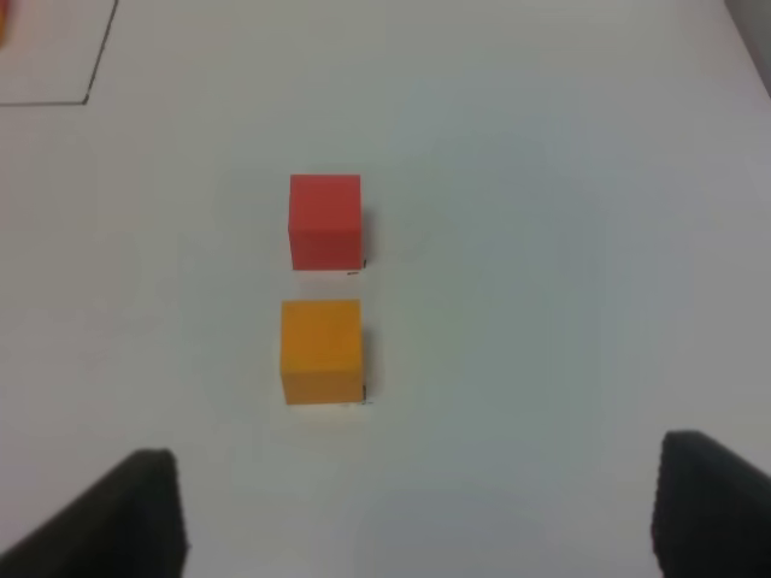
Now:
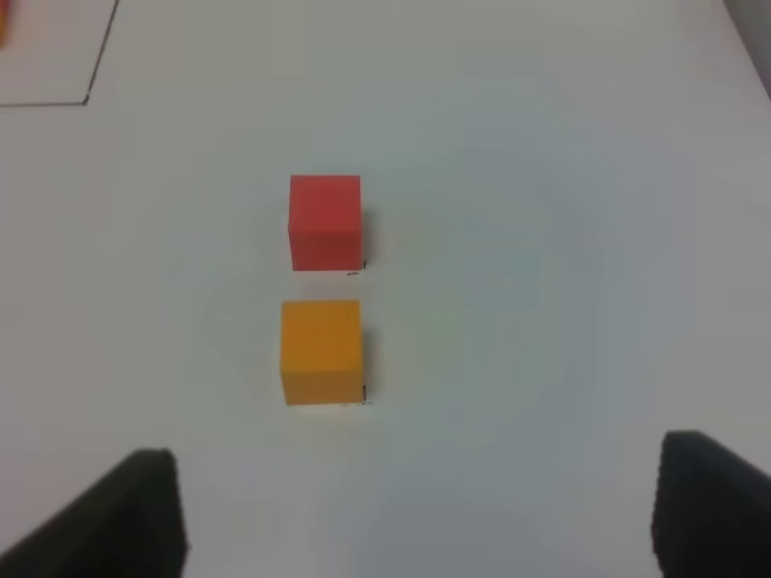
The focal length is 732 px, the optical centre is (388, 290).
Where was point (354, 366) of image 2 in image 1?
[354, 366]
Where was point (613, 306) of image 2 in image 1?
[614, 305]
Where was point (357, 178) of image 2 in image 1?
[357, 178]
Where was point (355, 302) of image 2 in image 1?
[356, 302]
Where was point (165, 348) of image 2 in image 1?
[165, 348]
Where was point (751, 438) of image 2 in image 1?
[751, 438]
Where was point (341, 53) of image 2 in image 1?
[341, 52]
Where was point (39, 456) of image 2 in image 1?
[39, 456]
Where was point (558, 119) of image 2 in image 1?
[558, 118]
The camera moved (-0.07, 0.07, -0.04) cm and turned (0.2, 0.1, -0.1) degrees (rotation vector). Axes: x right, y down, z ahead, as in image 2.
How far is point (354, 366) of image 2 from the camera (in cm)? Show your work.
Match in image 1: (354, 366)
Lens distortion: small
Corrected for the turn = (354, 366) rotated by (-0.2, -0.1, 0.1) degrees = (353, 369)
Shift in y = 369 - 366 = 3 px, too small to triangulate
Depth ≈ 36.2 cm
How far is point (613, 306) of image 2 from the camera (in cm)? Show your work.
Match in image 1: (614, 305)
Lens distortion: small
Corrected for the turn = (614, 305) rotated by (-0.2, -0.1, 0.1) degrees = (613, 308)
Shift in y = 308 - 306 = 2 px, too small to triangulate
Depth ≈ 43.3 cm
